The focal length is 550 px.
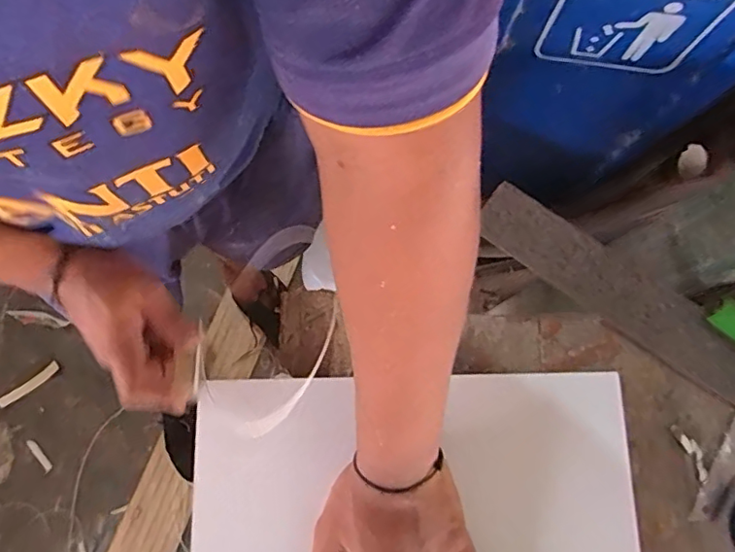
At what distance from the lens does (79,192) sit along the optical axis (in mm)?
289

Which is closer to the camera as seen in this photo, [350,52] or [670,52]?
[350,52]

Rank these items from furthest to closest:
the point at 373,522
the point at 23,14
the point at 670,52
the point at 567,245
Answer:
the point at 670,52, the point at 567,245, the point at 373,522, the point at 23,14

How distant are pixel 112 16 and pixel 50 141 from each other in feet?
0.258

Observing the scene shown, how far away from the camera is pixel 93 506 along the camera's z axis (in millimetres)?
1172

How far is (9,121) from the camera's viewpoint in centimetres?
22.4

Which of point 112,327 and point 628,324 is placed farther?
point 628,324

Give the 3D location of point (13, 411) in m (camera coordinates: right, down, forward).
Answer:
(-0.780, 0.298, 1.207)

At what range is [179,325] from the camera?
413mm

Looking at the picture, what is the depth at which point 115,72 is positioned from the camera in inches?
8.61

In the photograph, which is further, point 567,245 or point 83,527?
point 83,527

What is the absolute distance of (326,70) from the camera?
0.620 ft

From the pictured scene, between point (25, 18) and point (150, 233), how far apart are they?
0.230m

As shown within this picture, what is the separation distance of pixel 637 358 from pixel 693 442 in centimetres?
7.7

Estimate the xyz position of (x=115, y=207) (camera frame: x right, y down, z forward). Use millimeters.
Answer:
(-147, -40, 320)

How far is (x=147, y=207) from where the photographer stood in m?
0.346

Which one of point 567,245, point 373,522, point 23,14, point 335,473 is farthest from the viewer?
point 567,245

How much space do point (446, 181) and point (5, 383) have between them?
133.5 cm

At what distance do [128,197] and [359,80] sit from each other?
18.9 centimetres

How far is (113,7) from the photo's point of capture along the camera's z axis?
0.617 ft

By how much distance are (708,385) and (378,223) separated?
0.371m

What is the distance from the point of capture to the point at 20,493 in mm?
1180

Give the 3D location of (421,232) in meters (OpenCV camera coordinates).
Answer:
(0.022, -0.017, 0.220)
